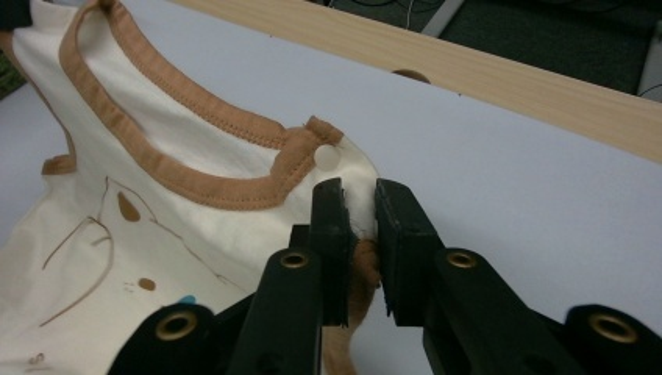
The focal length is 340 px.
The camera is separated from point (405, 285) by 3.0 in.
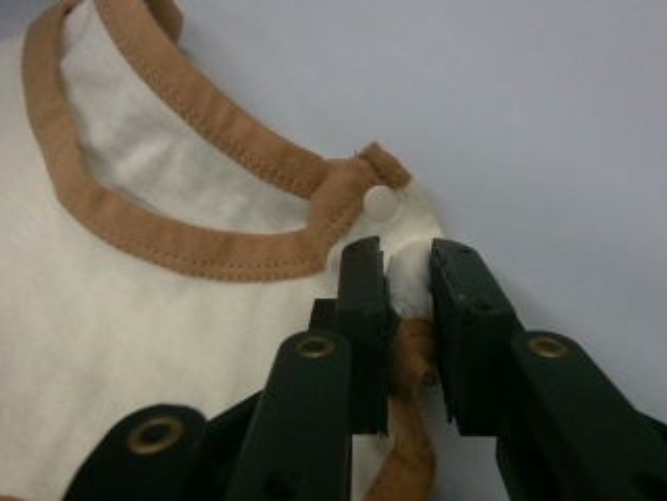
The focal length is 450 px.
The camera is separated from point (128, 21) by 3.7 in.
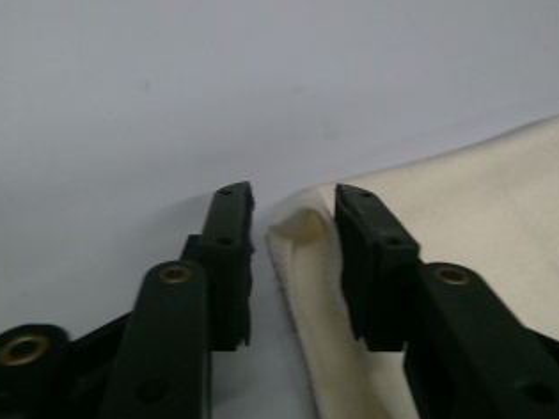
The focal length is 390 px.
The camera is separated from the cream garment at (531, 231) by 5.4 in.
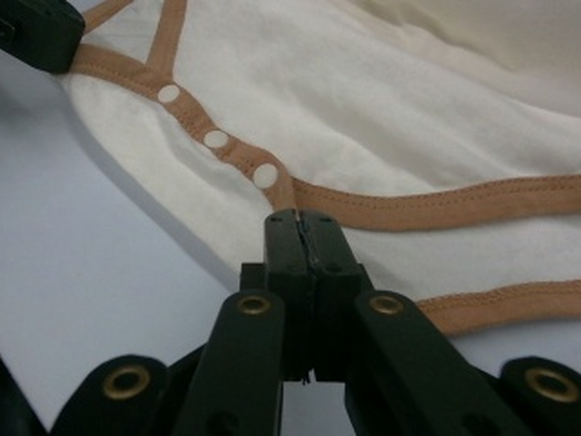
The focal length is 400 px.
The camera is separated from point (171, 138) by 6.2 in.
